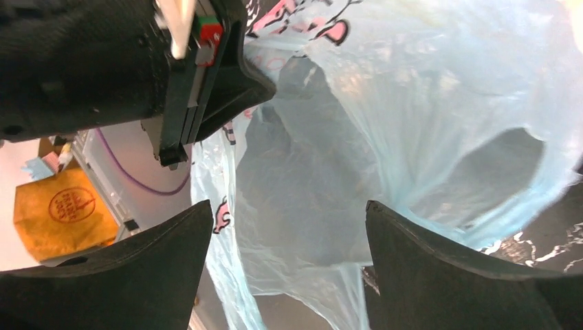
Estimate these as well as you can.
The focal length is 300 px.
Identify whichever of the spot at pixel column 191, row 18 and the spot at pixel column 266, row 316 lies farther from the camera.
spot at pixel column 266, row 316
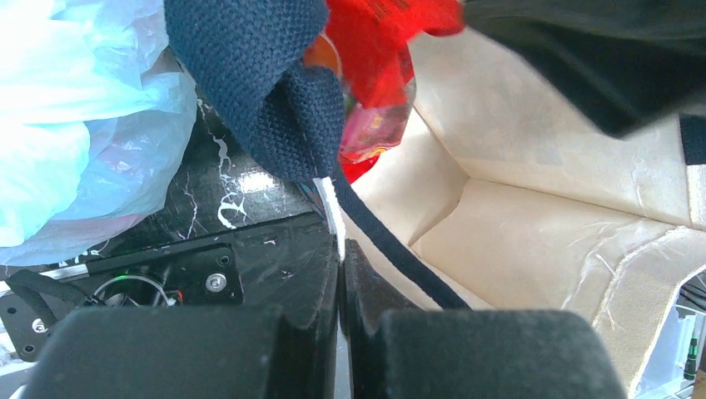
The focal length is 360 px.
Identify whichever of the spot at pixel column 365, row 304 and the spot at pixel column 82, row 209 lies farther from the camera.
spot at pixel column 82, row 209
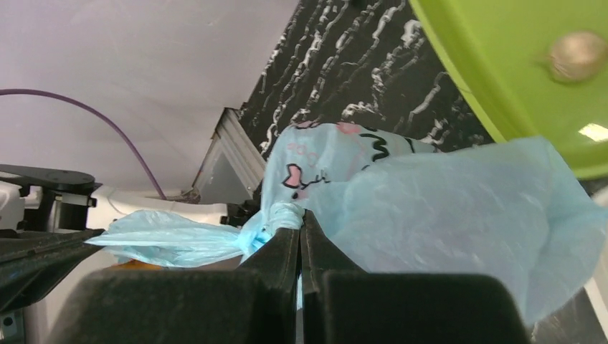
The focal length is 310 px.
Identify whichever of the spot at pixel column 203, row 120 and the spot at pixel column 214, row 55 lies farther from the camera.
spot at pixel column 203, row 120
